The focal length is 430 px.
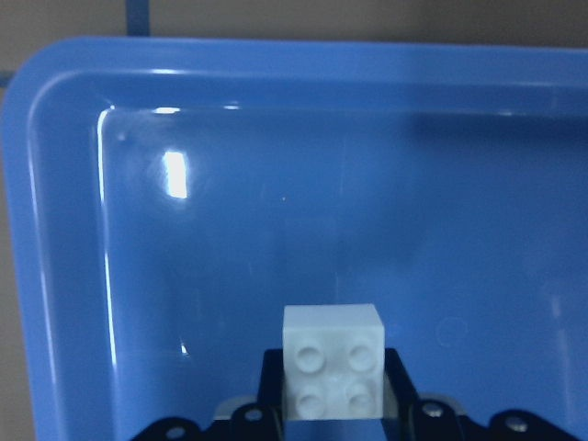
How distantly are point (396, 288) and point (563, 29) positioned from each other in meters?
0.14

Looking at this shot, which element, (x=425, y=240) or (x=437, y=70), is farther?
(x=425, y=240)

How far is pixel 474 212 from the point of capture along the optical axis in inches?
8.06

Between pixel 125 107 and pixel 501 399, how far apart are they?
0.24 metres

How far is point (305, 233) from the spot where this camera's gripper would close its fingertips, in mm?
69

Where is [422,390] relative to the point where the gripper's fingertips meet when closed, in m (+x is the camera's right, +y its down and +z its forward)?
(0.054, 0.031, 0.065)

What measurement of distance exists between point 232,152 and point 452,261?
0.12 metres

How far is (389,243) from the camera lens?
0.679 feet

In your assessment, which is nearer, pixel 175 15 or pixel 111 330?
pixel 175 15

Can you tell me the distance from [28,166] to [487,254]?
8.19 inches

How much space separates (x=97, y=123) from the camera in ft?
0.62

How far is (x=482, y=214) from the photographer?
205 millimetres

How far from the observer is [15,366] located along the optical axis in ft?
0.72

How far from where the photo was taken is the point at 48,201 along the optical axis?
17.6 cm

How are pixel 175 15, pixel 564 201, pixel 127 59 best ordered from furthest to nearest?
pixel 564 201 → pixel 175 15 → pixel 127 59

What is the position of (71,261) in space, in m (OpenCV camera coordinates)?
(-0.100, 0.017, 0.190)

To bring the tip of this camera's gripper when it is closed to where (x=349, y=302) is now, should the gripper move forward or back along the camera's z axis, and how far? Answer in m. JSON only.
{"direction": "forward", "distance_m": 0.053}

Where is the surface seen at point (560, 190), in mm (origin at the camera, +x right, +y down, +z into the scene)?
(126, -15, 203)

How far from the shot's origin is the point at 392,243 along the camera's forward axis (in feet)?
0.68

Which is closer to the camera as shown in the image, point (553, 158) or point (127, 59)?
point (127, 59)

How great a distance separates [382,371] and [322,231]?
0.08 m

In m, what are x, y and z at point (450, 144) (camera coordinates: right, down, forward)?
(0.071, -0.036, 0.197)

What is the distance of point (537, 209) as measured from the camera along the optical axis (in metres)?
0.20

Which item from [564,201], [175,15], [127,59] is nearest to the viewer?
[127,59]

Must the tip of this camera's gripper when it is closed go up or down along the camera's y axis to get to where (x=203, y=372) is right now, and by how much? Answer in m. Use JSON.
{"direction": "down", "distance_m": 0.020}

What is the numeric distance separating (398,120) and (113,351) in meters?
0.18

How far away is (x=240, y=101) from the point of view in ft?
0.60
